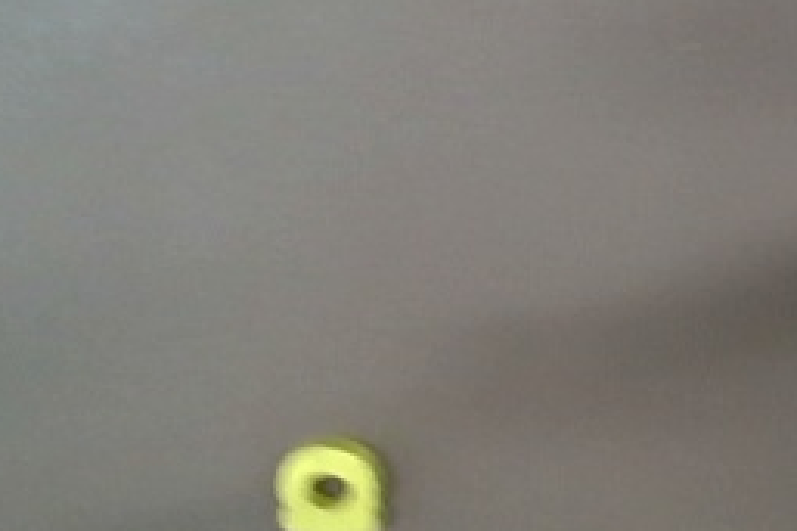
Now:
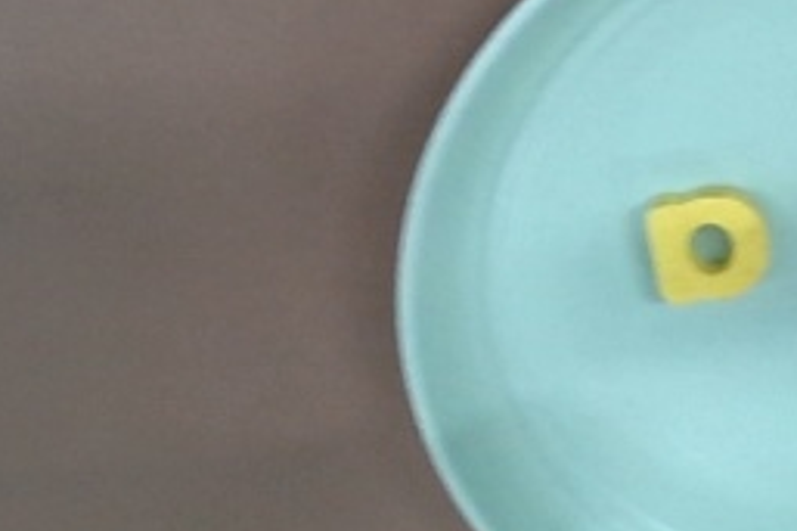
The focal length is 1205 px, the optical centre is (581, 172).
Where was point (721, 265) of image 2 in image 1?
out of view
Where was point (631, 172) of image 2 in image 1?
out of view
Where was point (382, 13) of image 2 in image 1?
out of view
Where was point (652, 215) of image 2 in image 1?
out of view
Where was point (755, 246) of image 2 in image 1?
out of view
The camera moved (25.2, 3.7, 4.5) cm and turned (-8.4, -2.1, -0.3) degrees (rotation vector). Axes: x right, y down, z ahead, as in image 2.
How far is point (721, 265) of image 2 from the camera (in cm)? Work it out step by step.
Same point in image 1: out of view, so can't triangulate
Depth: about 26.1 cm
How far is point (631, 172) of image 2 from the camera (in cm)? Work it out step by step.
Same point in image 1: out of view, so can't triangulate
Depth: about 25.6 cm
